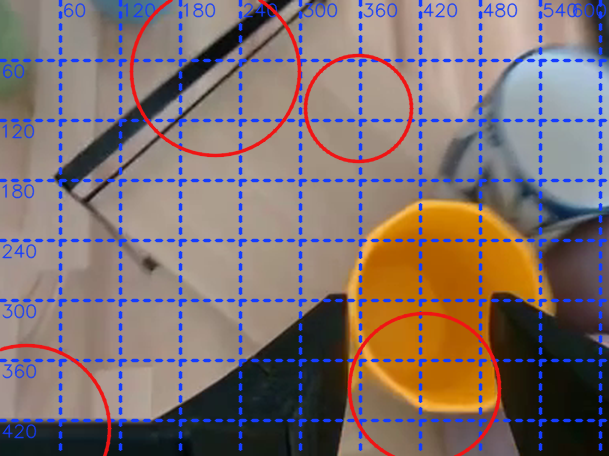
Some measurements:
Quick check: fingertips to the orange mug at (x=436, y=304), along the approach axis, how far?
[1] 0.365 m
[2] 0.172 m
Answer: 2
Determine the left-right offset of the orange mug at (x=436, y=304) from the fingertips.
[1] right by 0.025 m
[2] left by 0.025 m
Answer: 1
